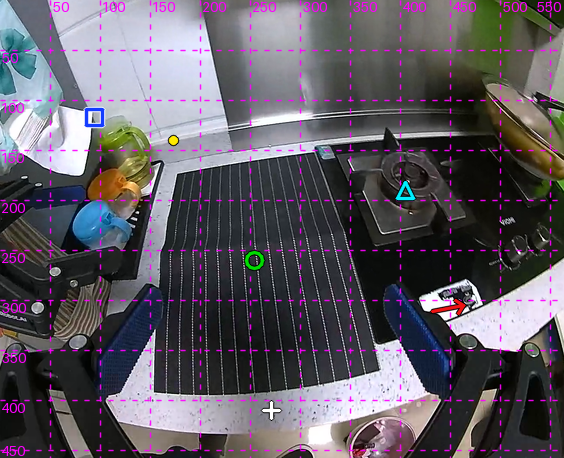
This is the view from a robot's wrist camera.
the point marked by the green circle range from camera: 408 millimeters.
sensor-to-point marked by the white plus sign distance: 277 millimeters.
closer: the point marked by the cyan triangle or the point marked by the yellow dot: The point marked by the cyan triangle.
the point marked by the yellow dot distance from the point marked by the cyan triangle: 481 millimeters.
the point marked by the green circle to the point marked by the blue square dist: 470 millimeters.
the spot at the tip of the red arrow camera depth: 321 millimeters.
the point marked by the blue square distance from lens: 443 millimeters.
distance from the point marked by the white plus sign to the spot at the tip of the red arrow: 304 millimeters.
